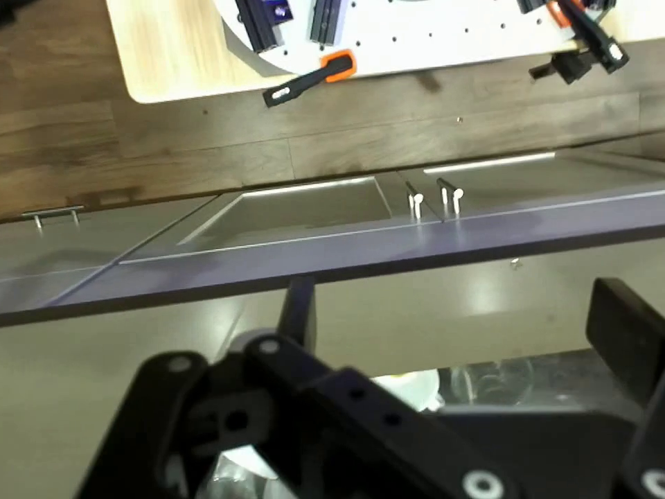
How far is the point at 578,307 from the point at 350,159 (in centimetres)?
90.5

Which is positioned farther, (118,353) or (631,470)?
(118,353)

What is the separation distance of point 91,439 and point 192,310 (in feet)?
0.517

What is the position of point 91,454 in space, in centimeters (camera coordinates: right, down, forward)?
(-21.7, 18.5, 47.2)

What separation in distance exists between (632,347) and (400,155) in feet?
3.861

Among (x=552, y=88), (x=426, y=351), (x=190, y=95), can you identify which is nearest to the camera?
(x=426, y=351)

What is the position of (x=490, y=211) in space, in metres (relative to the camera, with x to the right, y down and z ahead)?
(0.199, -0.049, 0.631)

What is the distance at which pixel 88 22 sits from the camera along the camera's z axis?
1207 mm

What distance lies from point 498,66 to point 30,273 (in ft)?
3.544

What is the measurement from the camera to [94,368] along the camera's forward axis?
1.478 feet

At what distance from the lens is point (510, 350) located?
0.440 meters

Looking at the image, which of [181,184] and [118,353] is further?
[181,184]

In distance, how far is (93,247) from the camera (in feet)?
2.487

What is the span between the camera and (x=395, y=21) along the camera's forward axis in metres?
0.533

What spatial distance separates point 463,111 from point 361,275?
3.099ft

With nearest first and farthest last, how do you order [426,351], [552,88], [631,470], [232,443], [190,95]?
[631,470], [232,443], [426,351], [190,95], [552,88]

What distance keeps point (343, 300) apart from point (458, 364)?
0.118 meters

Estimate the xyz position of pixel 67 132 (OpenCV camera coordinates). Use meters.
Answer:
(-0.640, -0.285, 1.273)

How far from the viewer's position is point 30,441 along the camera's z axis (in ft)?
1.544

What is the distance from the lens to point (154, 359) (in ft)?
0.370

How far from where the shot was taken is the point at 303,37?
536mm

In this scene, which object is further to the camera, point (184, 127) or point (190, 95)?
point (184, 127)

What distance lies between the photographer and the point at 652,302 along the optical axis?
42.6 centimetres
